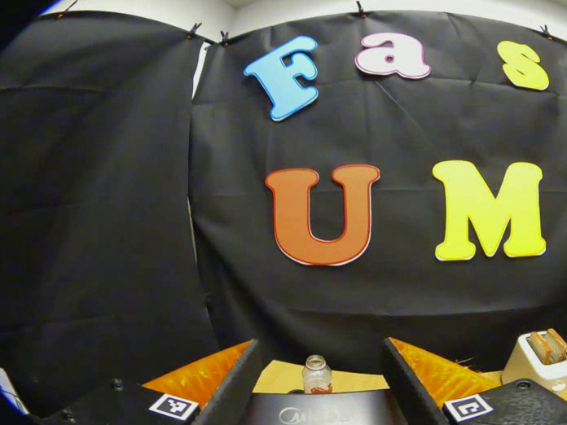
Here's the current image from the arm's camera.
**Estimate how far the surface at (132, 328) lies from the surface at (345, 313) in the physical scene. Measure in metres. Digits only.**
0.616

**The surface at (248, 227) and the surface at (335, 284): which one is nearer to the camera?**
surface at (335, 284)

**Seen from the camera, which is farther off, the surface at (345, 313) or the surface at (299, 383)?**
surface at (345, 313)

